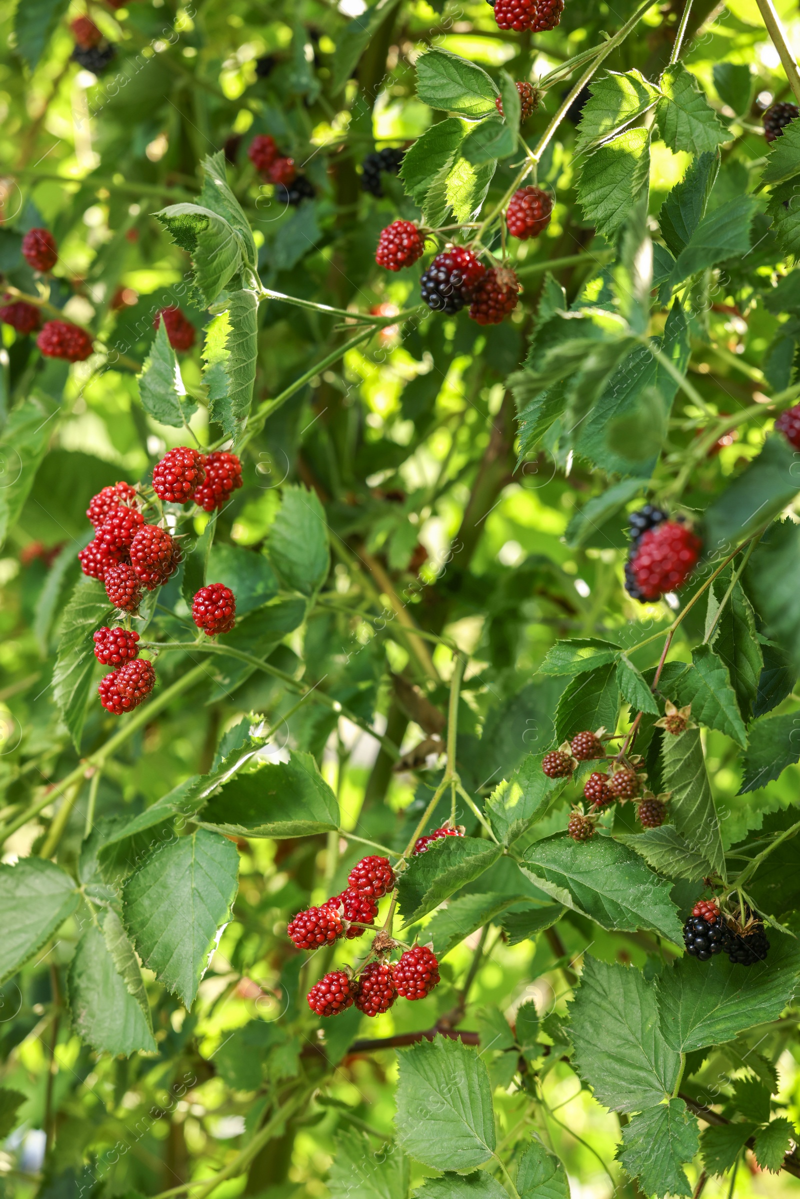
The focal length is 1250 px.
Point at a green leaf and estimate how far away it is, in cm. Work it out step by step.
Pixel: (181, 906)
Edge pixels: (163, 983), (200, 828)
Span in the image = sqrt((200 - 163)^2 + (983 - 828)^2) = 159 px
True span ≈ 6.2 cm
Depth = focal length * true span / span in the image = 1250 * 6.2 / 159 = 48.7 cm
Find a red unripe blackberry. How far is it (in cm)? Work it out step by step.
Pixel: (665, 559)
Edge pixels: (642, 594), (685, 525)
Span in the image = sqrt((685 - 642)^2 + (594 - 525)^2) = 81 px
True span ≈ 2.2 cm
Depth = focal length * true span / span in the image = 1250 * 2.2 / 81 = 34.0 cm
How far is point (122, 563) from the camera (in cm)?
47.8
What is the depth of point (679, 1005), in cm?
44.9
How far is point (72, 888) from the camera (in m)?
0.569
